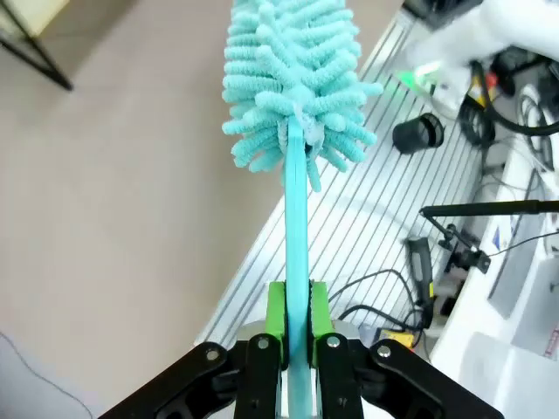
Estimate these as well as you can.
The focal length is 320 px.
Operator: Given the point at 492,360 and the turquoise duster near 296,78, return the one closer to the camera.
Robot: turquoise duster near 296,78
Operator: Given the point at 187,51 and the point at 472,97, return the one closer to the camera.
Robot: point at 187,51
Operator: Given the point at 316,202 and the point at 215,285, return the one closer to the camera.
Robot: point at 215,285
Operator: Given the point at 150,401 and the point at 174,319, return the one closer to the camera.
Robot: point at 150,401
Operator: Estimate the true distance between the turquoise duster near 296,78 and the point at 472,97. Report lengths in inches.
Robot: 35.3
